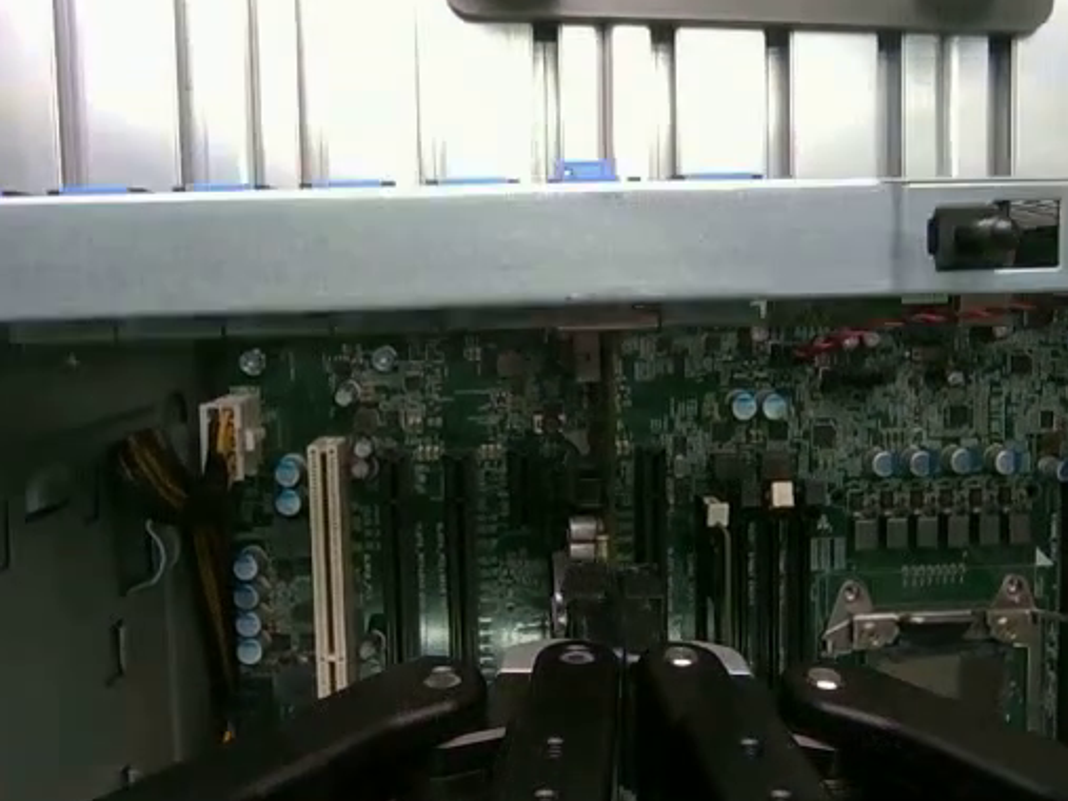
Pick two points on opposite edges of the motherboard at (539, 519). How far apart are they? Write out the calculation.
True size ≈ 27.2 cm
Opposite edges: (234, 523), (1060, 513)
Size in pixels = √((1060 - 234)² + (523 - 513)²) = 826 px
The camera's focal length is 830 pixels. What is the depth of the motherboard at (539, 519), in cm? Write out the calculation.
Distance = focal length × true size / size in pixels = 830 × 27.2 / 826 = 27.3 cm
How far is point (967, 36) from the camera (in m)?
0.29
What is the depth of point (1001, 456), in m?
0.27
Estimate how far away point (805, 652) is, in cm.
27.2
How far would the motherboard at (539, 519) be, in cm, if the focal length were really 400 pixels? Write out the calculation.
Distance = focal length × true size / size in pixels = 400 × 27.2 / 826 = 13.2 cm
